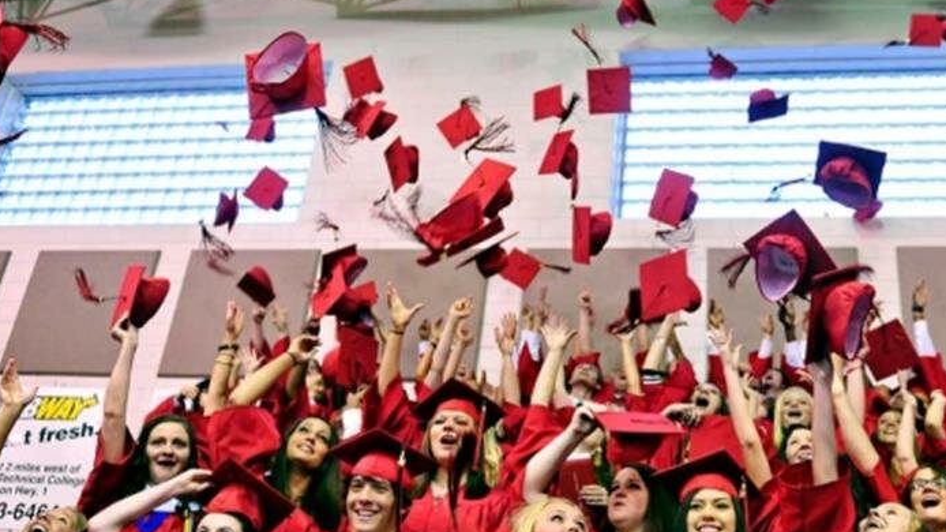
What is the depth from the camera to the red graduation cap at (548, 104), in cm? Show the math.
Edges: (548, 86), (548, 119)
True size across the line of sight ≈ 22.2 cm
Size in pixels = 119 − 86 = 33 px
Focal length ≈ 1020 px
Distance from the camera = focal length × true size ÷ size in pixels = 1020 × 22.2 ÷ 33 = 686.2 cm
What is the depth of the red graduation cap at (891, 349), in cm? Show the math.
Edges: (877, 326), (897, 373)
True size across the line of sight ≈ 23.4 cm
Size in pixels = √((897 − 877)² + (373 − 326)²) = 51 px
Distance from the camera = focal length × true size ÷ size in pixels = 1020 × 23.4 ÷ 51 = 468.0 cm
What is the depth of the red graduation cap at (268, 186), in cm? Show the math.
Edges: (250, 181), (283, 205)
True size across the line of sight ≈ 27.3 cm
Size in pixels = √((283 − 250)² + (205 − 181)²) = 41 px
Distance from the camera = focal length × true size ÷ size in pixels = 1020 × 27.3 ÷ 41 = 679.2 cm
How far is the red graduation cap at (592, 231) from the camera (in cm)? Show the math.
Edges: (587, 205), (587, 264)
True size across the line of sight ≈ 35.1 cm
Size in pixels = 264 − 205 = 59 px
Distance from the camera = focal length × true size ÷ size in pixels = 1020 × 35.1 ÷ 59 = 606.8 cm
